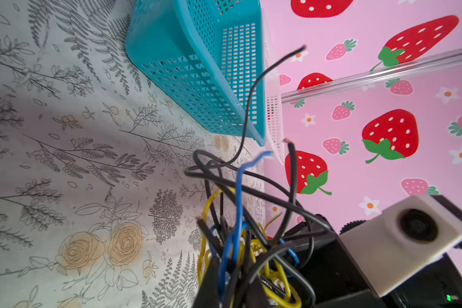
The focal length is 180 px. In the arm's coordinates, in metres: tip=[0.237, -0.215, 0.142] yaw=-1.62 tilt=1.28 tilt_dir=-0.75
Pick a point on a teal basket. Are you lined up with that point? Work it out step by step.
Teal basket: pixel (194, 45)
Where the gripper would land if lowered vertically: (81, 256)
Gap right in the picture ≈ -0.017 m (measured parallel to the ground, though from here the point appears right of the landing spot)
Gap up in the picture ≈ 0.143 m
Picture right, in the arm's axes = (cos(yaw), sin(yaw)) = (cos(-1.62), sin(-1.62)) = (-0.049, -0.999)
Picture up, in the arm's axes = (-sin(yaw), cos(yaw)) = (0.999, -0.049)
Move = gap right × picture right + gap up × picture up = -0.017 × (-0.049, -0.999) + 0.143 × (0.999, -0.049) = (0.144, 0.010) m
New position = tip + move = (0.237, -0.215) + (0.144, 0.010) = (0.381, -0.205) m
Distance to move = √(0.144² + 0.010²) = 0.144 m
Lined up (within 0.02 m)? 0.144 ≥ 0.02, so no
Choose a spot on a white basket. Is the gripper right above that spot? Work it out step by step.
White basket: pixel (274, 146)
Where the gripper would land if lowered vertically: (81, 256)
Gap right in the picture ≈ 0.297 m
Gap up in the picture ≈ 0.200 m
Picture right, in the arm's axes = (cos(yaw), sin(yaw)) = (cos(-1.62), sin(-1.62)) = (-0.049, -0.999)
Picture up, in the arm's axes = (-sin(yaw), cos(yaw)) = (0.999, -0.049)
Move = gap right × picture right + gap up × picture up = 0.297 × (-0.049, -0.999) + 0.200 × (0.999, -0.049) = (0.185, -0.307) m
New position = tip + move = (0.237, -0.215) + (0.185, -0.307) = (0.422, -0.522) m
Distance to move = √(0.185² + (-0.307)²) = 0.358 m
Lined up (within 0.02 m)? 0.358 ≥ 0.02, so no
